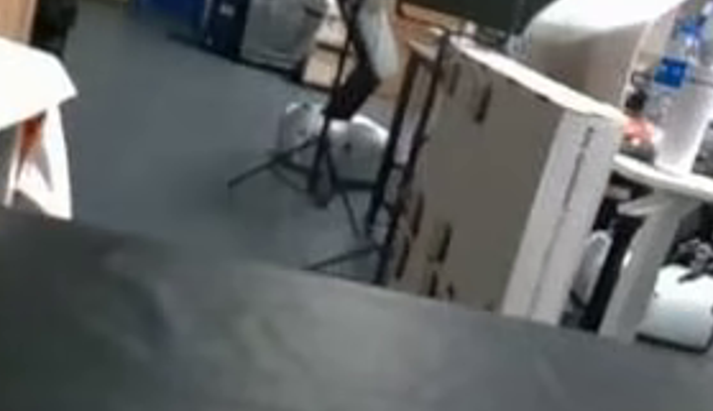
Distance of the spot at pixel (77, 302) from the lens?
0.50 metres
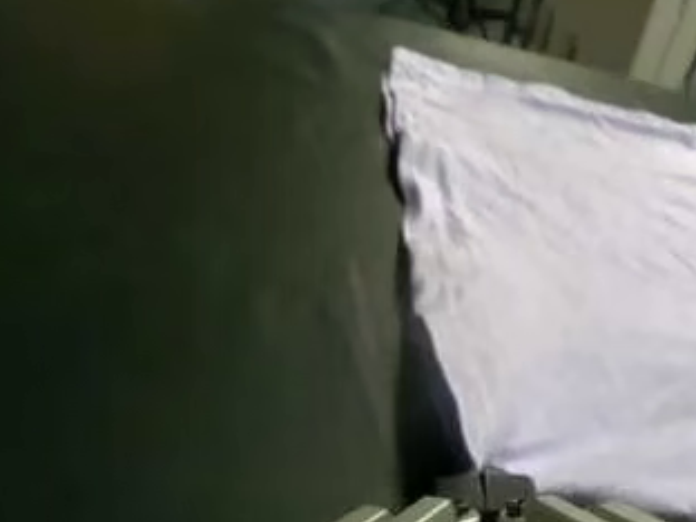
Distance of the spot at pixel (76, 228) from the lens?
0.33 metres
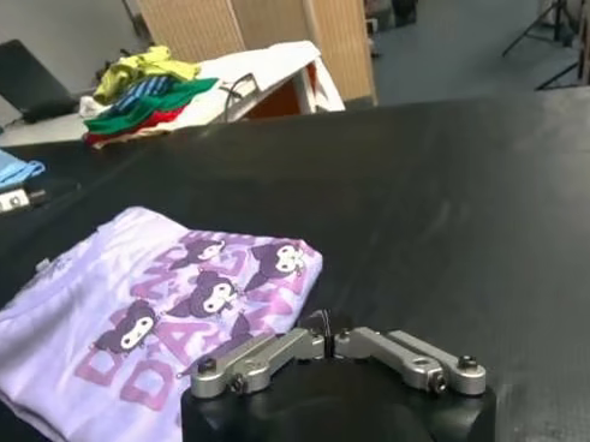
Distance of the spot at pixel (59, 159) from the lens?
0.92 metres
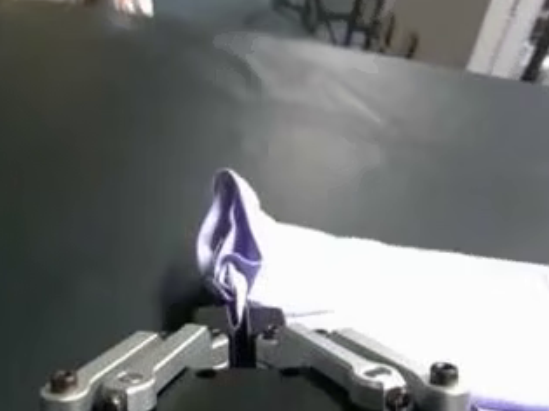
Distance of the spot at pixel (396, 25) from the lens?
1.96 metres
